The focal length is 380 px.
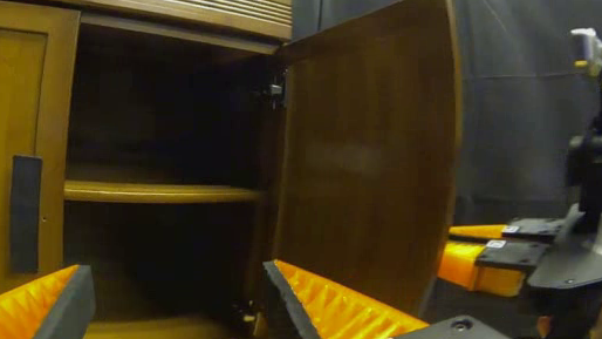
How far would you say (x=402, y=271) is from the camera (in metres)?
0.34

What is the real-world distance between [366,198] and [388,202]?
3.2 centimetres

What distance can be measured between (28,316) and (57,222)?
0.32 m

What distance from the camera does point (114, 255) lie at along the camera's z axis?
75.0 cm

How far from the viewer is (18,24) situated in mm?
283

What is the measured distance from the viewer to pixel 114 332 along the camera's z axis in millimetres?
498

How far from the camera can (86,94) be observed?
659mm

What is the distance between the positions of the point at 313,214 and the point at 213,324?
1.018ft

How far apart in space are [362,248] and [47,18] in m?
0.44

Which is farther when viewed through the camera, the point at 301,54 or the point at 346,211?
the point at 301,54

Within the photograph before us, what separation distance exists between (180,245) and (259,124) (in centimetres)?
43.6

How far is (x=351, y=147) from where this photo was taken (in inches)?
16.20

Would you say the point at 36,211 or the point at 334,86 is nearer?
the point at 36,211

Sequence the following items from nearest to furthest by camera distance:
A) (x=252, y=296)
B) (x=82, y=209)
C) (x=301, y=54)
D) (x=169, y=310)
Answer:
(x=301, y=54)
(x=252, y=296)
(x=169, y=310)
(x=82, y=209)

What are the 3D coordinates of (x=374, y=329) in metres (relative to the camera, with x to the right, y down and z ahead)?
(0.027, 0.057, 0.109)

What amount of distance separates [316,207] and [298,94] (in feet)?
0.54

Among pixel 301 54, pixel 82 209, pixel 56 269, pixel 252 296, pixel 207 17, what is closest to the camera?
pixel 56 269

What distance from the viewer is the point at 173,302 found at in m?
0.66

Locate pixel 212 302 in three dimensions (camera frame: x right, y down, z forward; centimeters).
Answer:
(-14.3, 28.9, 66.3)

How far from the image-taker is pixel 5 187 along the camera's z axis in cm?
31.2

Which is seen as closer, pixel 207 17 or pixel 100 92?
pixel 207 17

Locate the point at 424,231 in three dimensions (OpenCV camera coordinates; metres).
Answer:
(0.114, 0.066, 0.325)

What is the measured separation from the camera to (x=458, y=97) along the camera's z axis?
0.994 ft
